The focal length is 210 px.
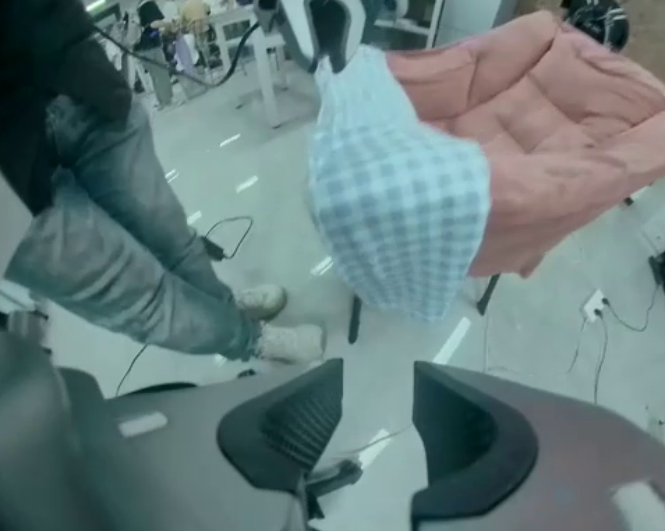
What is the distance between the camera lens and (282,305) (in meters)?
0.768

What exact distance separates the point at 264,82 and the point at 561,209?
63.86 inches

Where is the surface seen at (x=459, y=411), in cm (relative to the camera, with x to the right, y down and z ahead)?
(4.5, 5.8, 6.1)

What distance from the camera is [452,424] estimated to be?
0.065 meters

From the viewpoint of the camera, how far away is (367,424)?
56.3 centimetres

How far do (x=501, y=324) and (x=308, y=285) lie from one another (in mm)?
774

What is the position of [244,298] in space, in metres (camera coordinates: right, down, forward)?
(-0.305, 0.115, 0.724)

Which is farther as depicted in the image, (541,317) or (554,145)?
(541,317)

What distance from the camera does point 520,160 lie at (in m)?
0.171

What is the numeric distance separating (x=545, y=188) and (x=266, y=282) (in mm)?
857

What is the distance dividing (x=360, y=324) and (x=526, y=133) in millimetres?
766

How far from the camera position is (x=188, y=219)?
3.453ft

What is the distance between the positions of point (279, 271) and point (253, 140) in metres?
1.056

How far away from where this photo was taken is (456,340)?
2.097 feet

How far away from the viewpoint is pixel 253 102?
1625 mm

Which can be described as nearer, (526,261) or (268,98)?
(526,261)

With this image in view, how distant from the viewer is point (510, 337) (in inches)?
23.82

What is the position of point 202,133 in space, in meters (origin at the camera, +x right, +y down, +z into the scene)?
(-1.106, -1.043, 1.477)

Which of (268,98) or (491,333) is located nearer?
(491,333)

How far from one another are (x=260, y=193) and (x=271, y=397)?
1.144 m

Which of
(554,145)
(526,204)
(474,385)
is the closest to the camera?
(474,385)

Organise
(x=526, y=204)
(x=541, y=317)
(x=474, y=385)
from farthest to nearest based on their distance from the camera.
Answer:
1. (x=541, y=317)
2. (x=526, y=204)
3. (x=474, y=385)

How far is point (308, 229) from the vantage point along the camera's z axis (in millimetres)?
930
